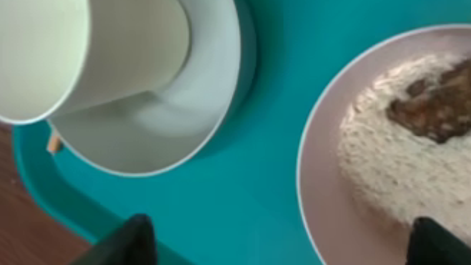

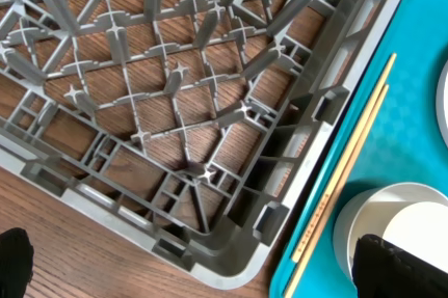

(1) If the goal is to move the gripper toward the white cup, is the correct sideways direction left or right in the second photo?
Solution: right
